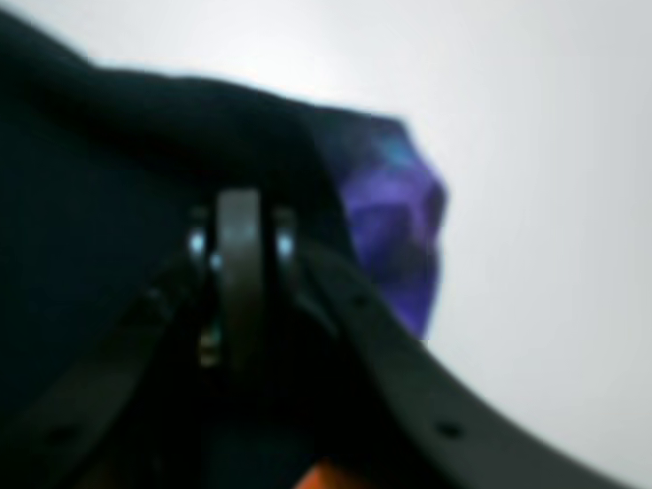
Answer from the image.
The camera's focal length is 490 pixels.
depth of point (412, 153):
0.18 m
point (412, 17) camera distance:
0.20 m
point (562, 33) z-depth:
0.21 m
